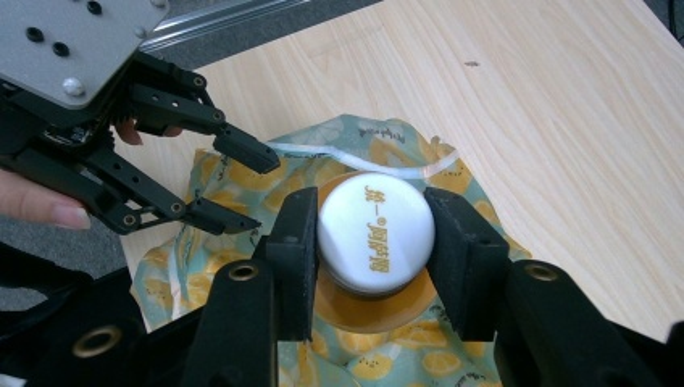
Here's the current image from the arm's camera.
**Question:** Is the white cap at pixel column 376, row 223 narrow enough to grasp if the fingers open to 40 millimetres? (yes/no)
**Answer:** yes

**Question:** To end up at the cloth at pixel column 417, row 355, does the white cap at pixel column 376, row 223 have to move farther from the camera or closer to it?
**Answer:** farther

**Question:** On the screen, to get to the white cap at pixel column 376, row 223, which vertical direction does the cloth at pixel column 417, row 355 need to take?
**Answer:** up

